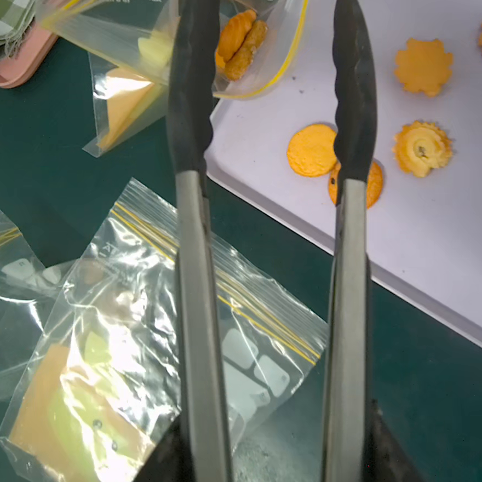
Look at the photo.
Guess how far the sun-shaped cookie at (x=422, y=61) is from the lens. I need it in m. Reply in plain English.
0.290 m from the camera.
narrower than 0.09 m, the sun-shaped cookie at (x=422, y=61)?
yes
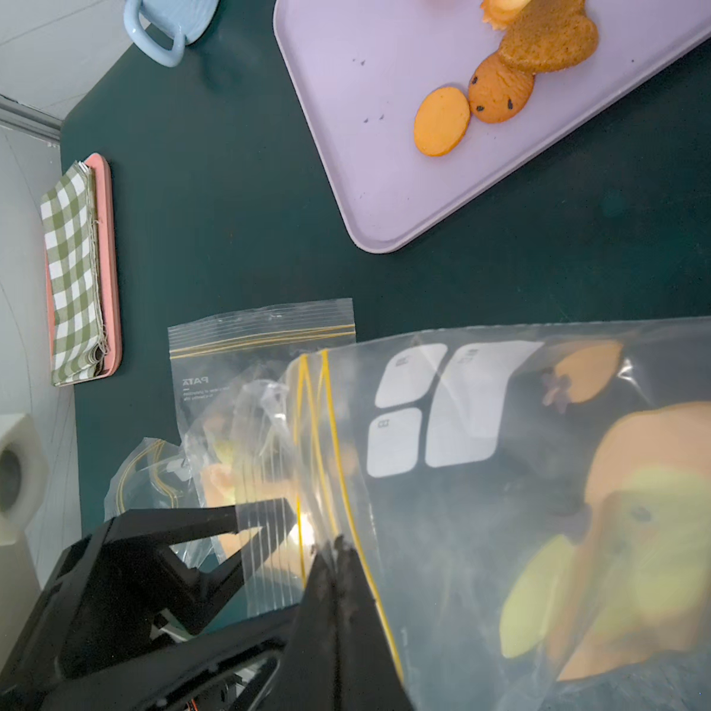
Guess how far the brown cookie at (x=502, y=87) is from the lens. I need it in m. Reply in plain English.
0.262 m from the camera.
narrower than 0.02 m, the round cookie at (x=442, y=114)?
no
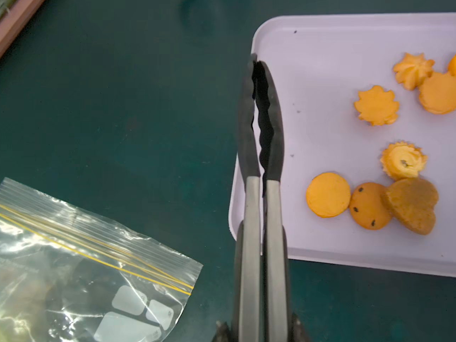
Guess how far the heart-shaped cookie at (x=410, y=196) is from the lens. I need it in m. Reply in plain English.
0.225 m from the camera.
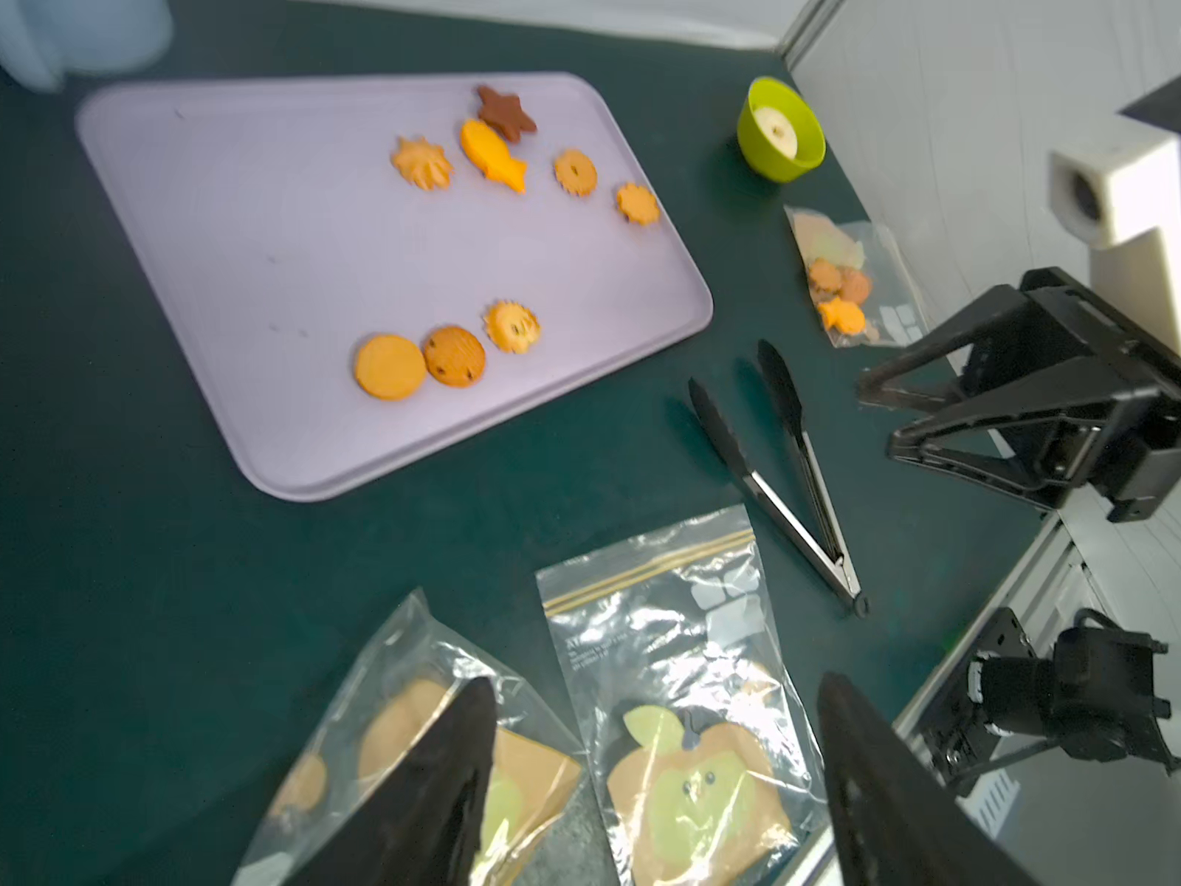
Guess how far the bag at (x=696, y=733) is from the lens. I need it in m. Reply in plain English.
0.352 m from the camera.
